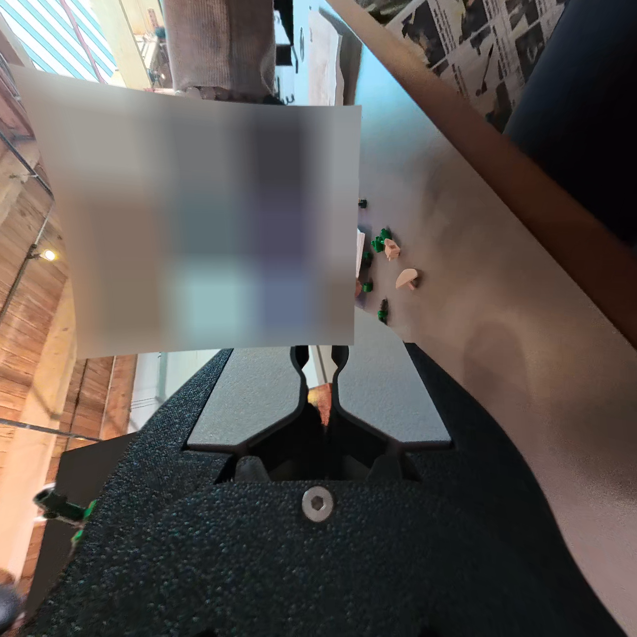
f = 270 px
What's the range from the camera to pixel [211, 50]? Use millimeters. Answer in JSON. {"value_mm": 179}
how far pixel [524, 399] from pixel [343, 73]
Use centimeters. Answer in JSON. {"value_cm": 30.0}
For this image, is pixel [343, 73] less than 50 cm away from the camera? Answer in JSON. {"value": true}
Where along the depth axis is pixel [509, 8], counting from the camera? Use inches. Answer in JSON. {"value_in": 17.3}
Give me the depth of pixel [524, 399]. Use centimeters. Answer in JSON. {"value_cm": 11.1}
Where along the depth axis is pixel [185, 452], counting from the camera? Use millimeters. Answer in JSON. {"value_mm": 63}
